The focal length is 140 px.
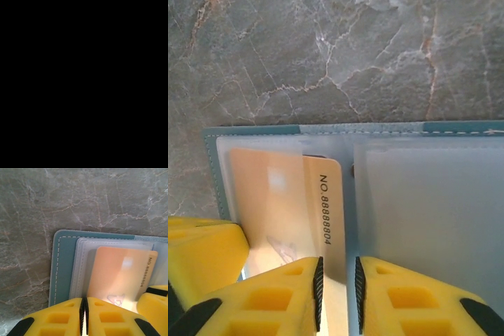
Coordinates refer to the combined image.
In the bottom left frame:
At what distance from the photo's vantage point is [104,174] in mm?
80

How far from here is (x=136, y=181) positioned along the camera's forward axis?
0.09 m

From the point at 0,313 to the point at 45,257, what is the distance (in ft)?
0.14

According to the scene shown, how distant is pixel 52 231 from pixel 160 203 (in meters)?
0.09

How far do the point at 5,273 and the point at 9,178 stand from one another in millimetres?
48

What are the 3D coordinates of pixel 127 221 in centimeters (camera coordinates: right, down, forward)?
(3.1, -2.1, 9.8)

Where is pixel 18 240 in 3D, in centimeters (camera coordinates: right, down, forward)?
(-3.5, -0.6, 7.2)

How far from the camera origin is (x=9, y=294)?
0.260ft

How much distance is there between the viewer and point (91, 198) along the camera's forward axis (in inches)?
3.20

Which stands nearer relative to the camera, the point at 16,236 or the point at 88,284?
the point at 16,236

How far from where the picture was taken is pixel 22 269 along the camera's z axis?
7.8 cm

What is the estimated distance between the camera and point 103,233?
0.09m

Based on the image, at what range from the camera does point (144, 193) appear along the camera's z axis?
0.10 metres

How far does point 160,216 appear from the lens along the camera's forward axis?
0.11 meters

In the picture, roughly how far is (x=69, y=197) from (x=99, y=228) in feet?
0.09

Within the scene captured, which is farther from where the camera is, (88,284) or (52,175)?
(88,284)

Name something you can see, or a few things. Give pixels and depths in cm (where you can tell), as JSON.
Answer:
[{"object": "orange card", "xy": [118, 273], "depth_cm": 9.8}, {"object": "clear sleeve", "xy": [82, 269]}, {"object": "card holder", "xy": [62, 266], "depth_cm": 8.5}]
